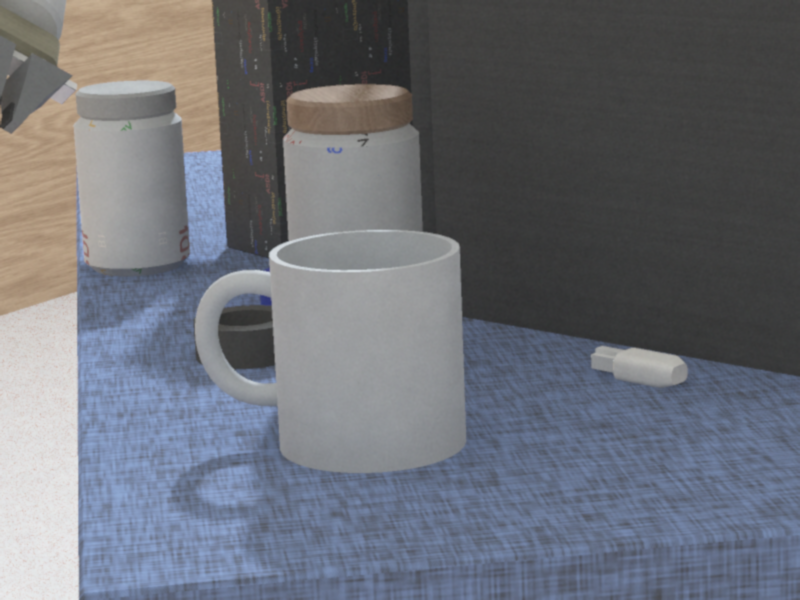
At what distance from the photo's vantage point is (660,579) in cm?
78.6

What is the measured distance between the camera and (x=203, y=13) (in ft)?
18.30

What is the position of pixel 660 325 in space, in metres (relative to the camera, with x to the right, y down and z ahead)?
(0.124, 0.012, 1.029)

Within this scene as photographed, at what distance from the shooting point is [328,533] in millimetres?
806

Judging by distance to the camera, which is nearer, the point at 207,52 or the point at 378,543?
the point at 378,543

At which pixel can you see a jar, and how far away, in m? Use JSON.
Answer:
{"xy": [131, 178], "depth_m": 1.215}

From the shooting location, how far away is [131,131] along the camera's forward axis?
120.9 centimetres

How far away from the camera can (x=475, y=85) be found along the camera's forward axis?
3.526 ft

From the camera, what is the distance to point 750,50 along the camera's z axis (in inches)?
37.92

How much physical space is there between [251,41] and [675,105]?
1.072 ft

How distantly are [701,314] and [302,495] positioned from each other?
252 mm

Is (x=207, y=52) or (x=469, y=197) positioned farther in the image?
(x=207, y=52)

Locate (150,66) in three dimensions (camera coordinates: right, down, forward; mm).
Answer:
(-629, -589, 5431)

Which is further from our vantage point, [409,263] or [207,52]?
[207,52]

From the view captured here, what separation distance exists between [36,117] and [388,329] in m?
4.36

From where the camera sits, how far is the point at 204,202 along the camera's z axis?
1439 mm

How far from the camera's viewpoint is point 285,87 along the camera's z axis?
1.23 meters

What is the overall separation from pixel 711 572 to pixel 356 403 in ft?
0.54
